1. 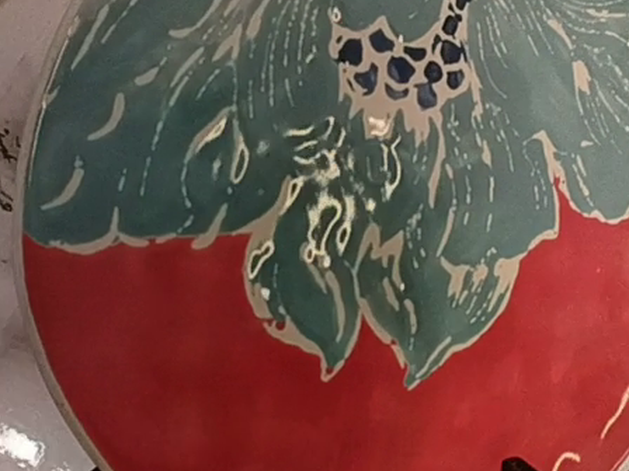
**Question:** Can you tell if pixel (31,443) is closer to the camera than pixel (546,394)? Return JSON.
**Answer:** {"estimate": true}

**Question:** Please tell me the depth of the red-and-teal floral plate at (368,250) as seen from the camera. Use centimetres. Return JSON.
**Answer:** {"estimate_cm": 11.2}

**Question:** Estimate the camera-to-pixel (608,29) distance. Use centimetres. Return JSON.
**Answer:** {"estimate_cm": 12.6}

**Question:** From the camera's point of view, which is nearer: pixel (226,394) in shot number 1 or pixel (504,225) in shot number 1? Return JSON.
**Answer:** {"estimate": "pixel (226,394) in shot number 1"}

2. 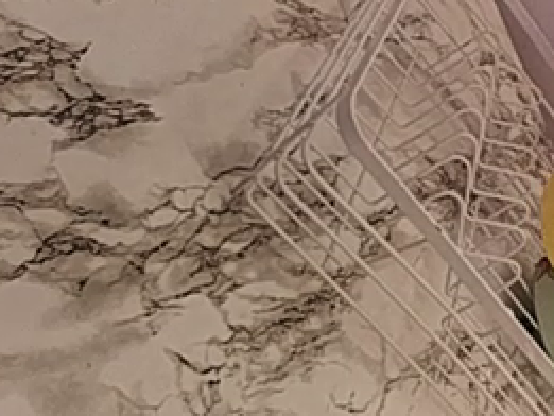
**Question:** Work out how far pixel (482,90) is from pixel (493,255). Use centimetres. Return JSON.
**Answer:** {"estimate_cm": 19.7}

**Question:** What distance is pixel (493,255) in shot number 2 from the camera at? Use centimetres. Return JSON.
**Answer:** {"estimate_cm": 59.6}

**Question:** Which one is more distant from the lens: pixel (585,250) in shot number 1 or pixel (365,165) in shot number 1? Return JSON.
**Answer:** {"estimate": "pixel (585,250) in shot number 1"}

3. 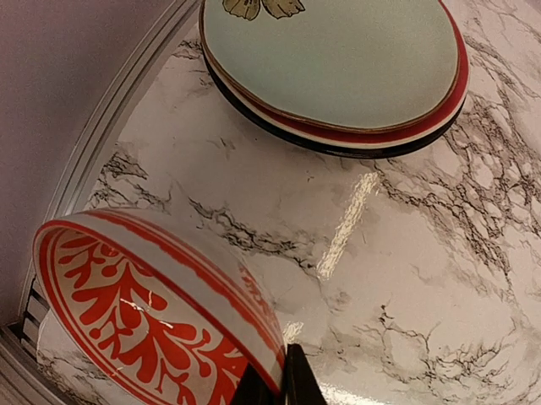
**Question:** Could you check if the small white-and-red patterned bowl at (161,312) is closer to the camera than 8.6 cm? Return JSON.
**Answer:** {"estimate": false}

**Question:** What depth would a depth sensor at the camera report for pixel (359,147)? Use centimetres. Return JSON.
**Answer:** {"estimate_cm": 16.7}

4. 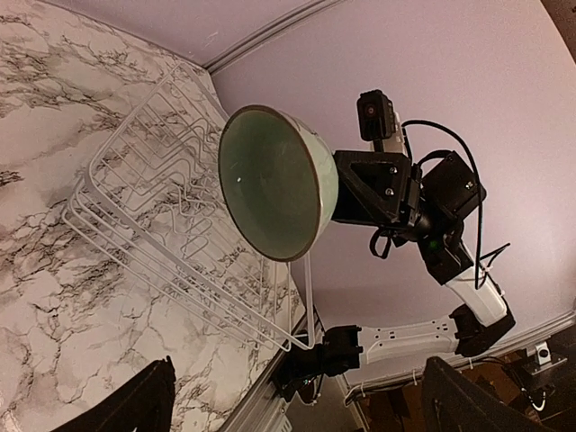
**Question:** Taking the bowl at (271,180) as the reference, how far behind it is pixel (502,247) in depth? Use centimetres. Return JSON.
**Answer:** {"estimate_cm": 35.0}

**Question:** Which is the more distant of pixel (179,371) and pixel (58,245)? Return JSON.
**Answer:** {"estimate": "pixel (179,371)"}

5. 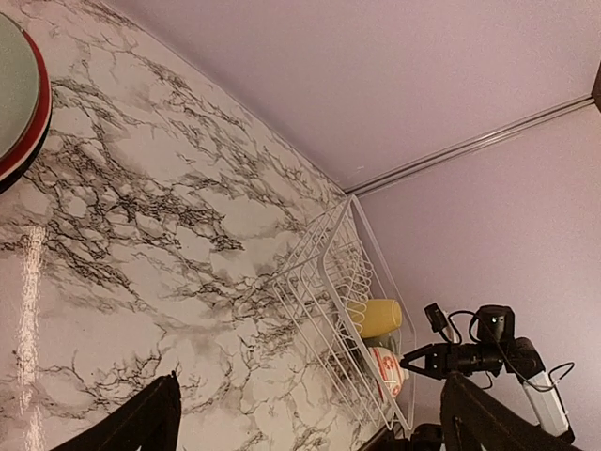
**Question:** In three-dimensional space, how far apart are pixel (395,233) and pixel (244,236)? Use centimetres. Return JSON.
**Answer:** {"estimate_cm": 61.8}

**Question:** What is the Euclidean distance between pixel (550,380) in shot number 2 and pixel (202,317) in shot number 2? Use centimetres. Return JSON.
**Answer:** {"estimate_cm": 35.1}

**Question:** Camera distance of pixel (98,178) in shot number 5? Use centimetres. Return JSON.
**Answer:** {"estimate_cm": 27.7}

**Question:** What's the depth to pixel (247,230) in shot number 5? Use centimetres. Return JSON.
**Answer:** {"estimate_cm": 48.5}

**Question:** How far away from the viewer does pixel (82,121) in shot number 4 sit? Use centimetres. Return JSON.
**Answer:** {"estimate_cm": 32.9}

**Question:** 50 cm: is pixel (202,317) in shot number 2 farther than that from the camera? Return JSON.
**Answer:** {"estimate": false}

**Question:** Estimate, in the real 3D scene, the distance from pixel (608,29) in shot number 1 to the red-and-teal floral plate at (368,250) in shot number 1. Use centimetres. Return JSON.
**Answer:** {"estimate_cm": 11.2}

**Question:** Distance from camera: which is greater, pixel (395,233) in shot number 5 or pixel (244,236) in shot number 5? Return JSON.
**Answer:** {"estimate": "pixel (395,233) in shot number 5"}

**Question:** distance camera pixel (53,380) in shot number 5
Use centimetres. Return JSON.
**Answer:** {"estimate_cm": 17.5}

